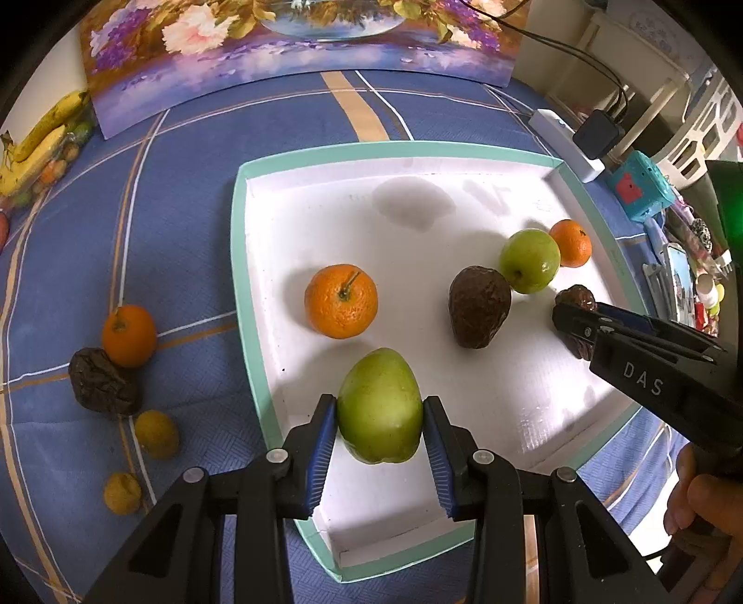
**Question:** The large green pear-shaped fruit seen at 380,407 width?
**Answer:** 1.3 inches

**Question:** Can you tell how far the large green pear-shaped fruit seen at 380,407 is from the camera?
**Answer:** 4.0 inches

